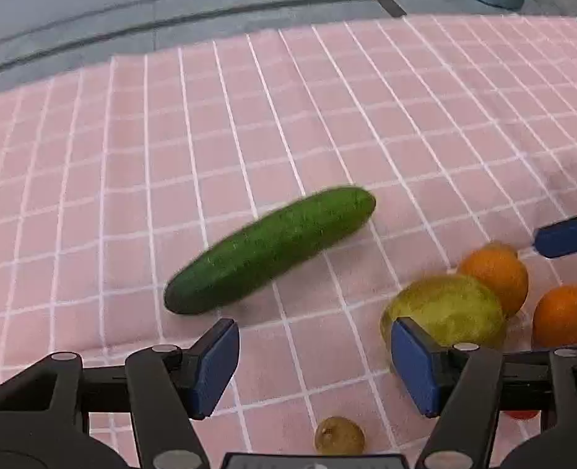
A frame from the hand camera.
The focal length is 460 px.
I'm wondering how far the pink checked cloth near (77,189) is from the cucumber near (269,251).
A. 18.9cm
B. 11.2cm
A
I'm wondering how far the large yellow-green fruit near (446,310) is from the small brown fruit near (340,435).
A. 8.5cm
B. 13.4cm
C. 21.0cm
A
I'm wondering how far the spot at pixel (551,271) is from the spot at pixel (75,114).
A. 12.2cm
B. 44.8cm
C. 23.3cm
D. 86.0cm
B
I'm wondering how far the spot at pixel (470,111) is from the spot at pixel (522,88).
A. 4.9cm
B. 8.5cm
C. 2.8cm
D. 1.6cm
B
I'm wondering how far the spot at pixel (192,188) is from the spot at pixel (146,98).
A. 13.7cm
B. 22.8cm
A
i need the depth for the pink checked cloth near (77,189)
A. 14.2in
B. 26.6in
A
